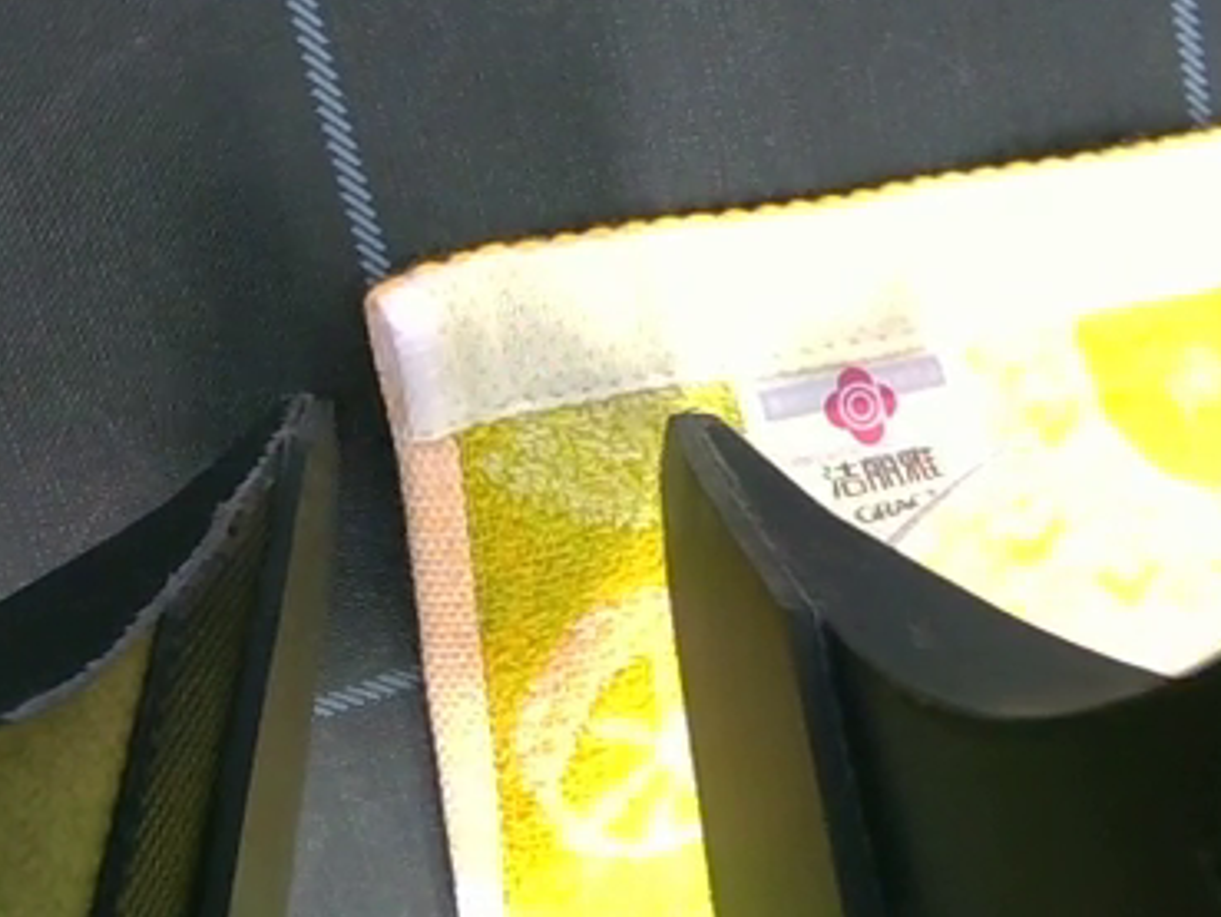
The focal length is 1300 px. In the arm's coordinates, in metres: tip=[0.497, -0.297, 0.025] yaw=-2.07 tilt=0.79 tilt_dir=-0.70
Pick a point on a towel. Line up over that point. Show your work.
Towel: pixel (1186, 369)
Spot straight below the gripper: (490, 427)
Gap right in the picture ≈ 0.093 m
Gap up in the picture ≈ 0.004 m
Picture right, in the arm's axes = (cos(yaw), sin(yaw)) = (cos(-2.07), sin(-2.07)) = (-0.479, -0.878)
Picture up, in the arm's axes = (-sin(yaw), cos(yaw)) = (0.878, -0.479)
Move = gap right × picture right + gap up × picture up = 0.093 × (-0.479, -0.878) + 0.004 × (0.878, -0.479) = (-0.041, -0.084) m
Target = tip + move = (0.497, -0.297) + (-0.041, -0.084) = (0.456, -0.381) m
Length of the move = √((-0.041)² + (-0.084)²) = 0.093 m
Lined up before moving (within 0.02 m)? 0.093 ≥ 0.02, so no
